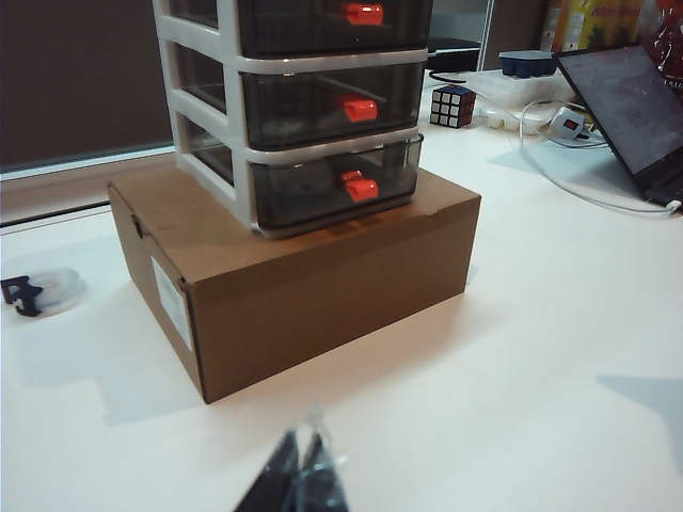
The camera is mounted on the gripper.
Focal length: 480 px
Prompt: Is the drawer near [302, 192] inside 100 millimeters of the manipulator's finger tips?
Response: no

Prompt: How far should the end effector advance along its axis to be level with the brown cardboard box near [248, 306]?
Response: Estimated 174 millimeters.

Prompt: Sideways move to line up with the brown cardboard box, please.
Response: Roughly 54 millimeters left.

